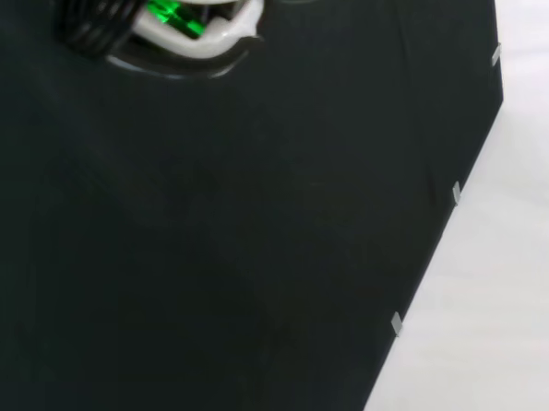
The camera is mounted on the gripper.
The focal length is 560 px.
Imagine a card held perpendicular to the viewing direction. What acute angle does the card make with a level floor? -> 54°
